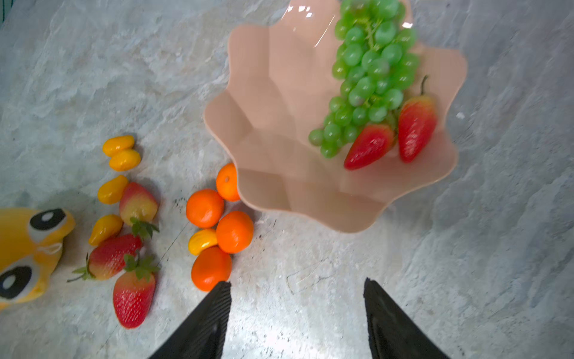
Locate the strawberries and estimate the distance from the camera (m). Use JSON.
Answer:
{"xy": [133, 298], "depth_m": 0.220}

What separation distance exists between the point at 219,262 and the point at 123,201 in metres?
0.144

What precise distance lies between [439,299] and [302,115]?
0.805 feet

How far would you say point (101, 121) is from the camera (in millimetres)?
307

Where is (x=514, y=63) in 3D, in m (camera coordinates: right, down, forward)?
(0.272, -0.132, 0.250)

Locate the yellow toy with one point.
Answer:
(15, 239)

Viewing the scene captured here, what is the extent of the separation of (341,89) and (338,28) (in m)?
0.058

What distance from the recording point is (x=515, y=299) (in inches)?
7.91

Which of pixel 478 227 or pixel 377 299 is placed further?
pixel 478 227

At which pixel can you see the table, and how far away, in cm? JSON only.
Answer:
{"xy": [93, 62], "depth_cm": 33.3}

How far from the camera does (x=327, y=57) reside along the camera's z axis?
0.848 ft

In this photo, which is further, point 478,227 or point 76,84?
point 76,84

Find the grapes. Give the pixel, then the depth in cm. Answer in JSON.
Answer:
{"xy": [369, 77], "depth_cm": 19.5}

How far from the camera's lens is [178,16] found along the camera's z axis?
0.332 metres

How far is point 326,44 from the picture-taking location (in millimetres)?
255

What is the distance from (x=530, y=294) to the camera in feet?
0.657

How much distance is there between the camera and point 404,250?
22.2cm

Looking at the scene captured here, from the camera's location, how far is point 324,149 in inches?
9.18

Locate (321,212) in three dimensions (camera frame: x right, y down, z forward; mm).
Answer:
(25, 31, 191)

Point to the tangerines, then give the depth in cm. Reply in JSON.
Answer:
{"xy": [234, 231], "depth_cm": 21.5}

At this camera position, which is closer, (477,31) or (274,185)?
(274,185)

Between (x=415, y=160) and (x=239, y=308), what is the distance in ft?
0.784

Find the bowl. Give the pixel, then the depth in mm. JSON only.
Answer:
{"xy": [273, 93], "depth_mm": 258}
